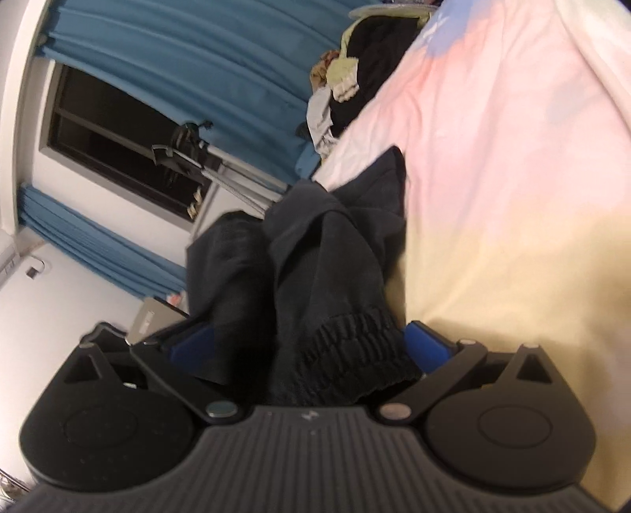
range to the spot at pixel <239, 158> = 1.294 m
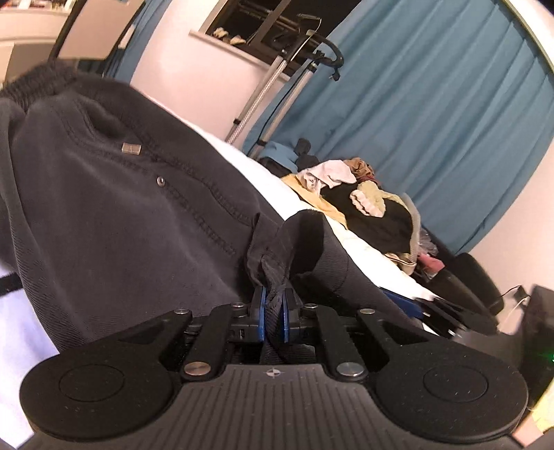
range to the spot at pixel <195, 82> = 1.336 m
